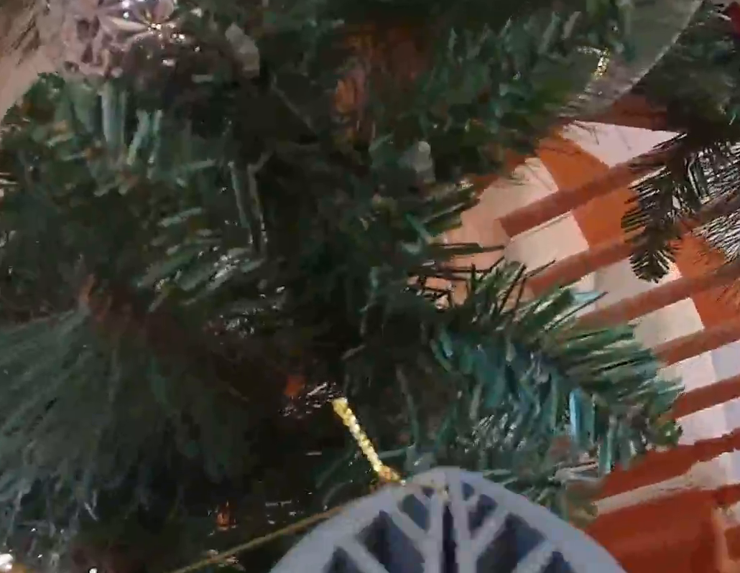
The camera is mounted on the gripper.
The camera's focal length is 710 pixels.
<question>What is the true 3D distance from the surface at (118, 182) to the surface at (201, 322)?</question>
<answer>Approx. 53 millimetres</answer>
<question>How far from the camera would you say the surface at (388, 367) is?</question>
<answer>Approx. 224 millimetres</answer>
<question>Quick one: depth of the surface at (237, 499)?</question>
<answer>Approx. 258 millimetres</answer>
